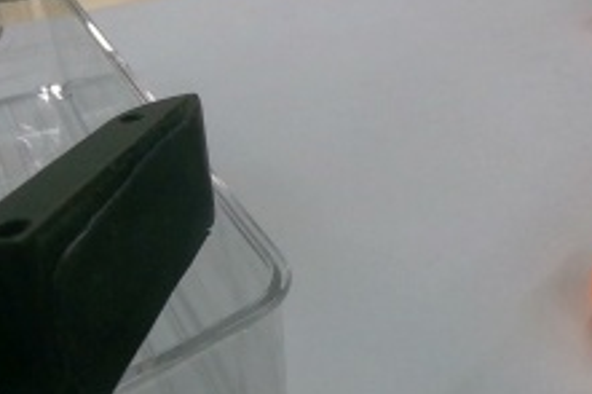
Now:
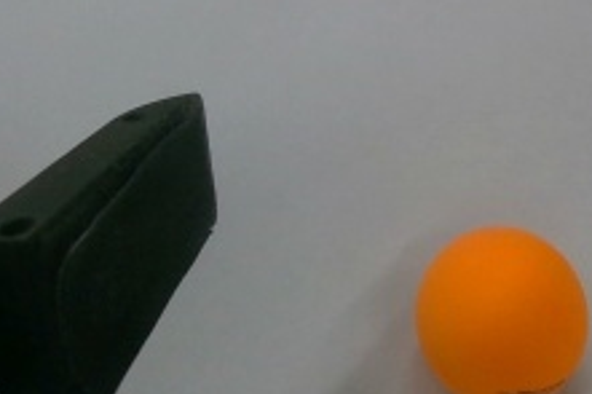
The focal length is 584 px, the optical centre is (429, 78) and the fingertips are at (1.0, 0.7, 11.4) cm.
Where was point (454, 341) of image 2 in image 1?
out of view
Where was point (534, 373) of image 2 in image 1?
out of view
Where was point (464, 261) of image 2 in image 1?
out of view
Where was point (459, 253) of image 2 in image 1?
out of view
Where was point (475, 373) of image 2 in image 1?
out of view
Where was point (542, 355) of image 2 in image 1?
out of view
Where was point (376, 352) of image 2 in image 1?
[554, 319]
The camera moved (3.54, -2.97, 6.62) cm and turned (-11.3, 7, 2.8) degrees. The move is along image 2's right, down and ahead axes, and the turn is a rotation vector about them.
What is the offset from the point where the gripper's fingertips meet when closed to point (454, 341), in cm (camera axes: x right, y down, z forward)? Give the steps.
Same point in image 1: out of view, so can't triangulate
Depth by eye ≈ 12.5 cm
Right of the camera = (x − centre x) × depth / focal length = (454 − 429) × 12.5 / 584 = 0.5 cm
Down from the camera = (y − centre y) × depth / focal length = (341 − 78) × 12.5 / 584 = 5.6 cm
Offset = (right, down, depth) − fingertips = (0.5, 5.6, 12.5) − (1.0, 0.7, 11.4) = (-0.5, 4.9, 1.1) cm
Would closing now pinch that exact spot? no
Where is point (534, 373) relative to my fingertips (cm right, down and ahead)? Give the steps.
Same point in image 1: out of view, so can't triangulate
Depth by eye ≈ 12.1 cm
Right of the camera = (x − centre x) × depth / focal length = (534 − 429) × 12.1 / 584 = 2.2 cm
Down from the camera = (y − centre y) × depth / focal length = (373 − 78) × 12.1 / 584 = 6.1 cm
Offset = (right, down, depth) − fingertips = (2.2, 6.1, 12.1) − (1.0, 0.7, 11.4) = (1.2, 5.4, 0.7) cm
Would closing now pinch that exact spot? no
